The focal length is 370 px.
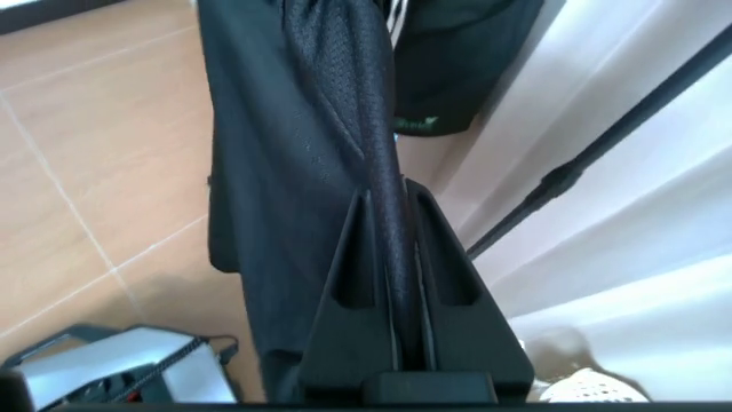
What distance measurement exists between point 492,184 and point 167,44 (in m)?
1.282

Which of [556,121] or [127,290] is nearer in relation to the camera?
[556,121]

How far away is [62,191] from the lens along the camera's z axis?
1024 mm

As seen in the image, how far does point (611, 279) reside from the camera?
0.835 m

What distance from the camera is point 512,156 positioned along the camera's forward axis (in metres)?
0.783

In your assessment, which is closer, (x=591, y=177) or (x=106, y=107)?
(x=591, y=177)

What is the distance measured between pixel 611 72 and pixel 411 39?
12.04 inches

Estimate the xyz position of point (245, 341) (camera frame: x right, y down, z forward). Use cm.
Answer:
(-32.2, 36.1, 98.1)

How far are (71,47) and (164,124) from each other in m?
0.447

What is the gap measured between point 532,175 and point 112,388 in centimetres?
99.6

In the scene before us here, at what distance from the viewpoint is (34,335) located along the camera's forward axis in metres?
0.865

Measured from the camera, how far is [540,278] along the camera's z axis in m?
1.012

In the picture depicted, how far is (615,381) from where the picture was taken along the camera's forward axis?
991 millimetres

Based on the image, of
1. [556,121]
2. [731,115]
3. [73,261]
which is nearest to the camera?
[731,115]

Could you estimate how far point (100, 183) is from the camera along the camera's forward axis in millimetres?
1062

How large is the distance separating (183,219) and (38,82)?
67.4cm

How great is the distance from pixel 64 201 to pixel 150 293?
14.52 inches

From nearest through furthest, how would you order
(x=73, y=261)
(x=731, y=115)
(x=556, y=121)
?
1. (x=731, y=115)
2. (x=556, y=121)
3. (x=73, y=261)

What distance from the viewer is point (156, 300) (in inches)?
37.84

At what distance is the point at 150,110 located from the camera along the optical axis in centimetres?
121.8

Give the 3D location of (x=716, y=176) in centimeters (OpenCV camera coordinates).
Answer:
(52.1, -4.5, 53.9)

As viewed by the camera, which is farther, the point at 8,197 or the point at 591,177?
the point at 8,197

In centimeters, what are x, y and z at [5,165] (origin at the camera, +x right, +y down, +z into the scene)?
(-101.5, -11.7, 101.7)
